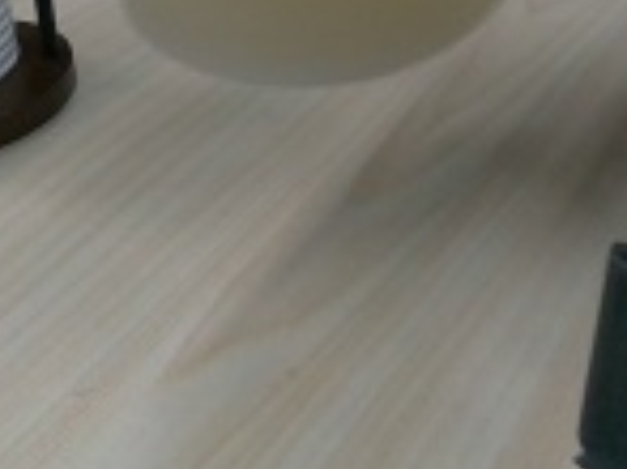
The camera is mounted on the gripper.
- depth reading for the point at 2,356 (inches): 8.5
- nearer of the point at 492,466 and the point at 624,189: point at 492,466
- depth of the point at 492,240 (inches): 10.0
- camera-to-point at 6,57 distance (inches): 12.5
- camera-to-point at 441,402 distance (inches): 8.1
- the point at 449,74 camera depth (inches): 13.2
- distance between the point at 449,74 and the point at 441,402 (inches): 6.3
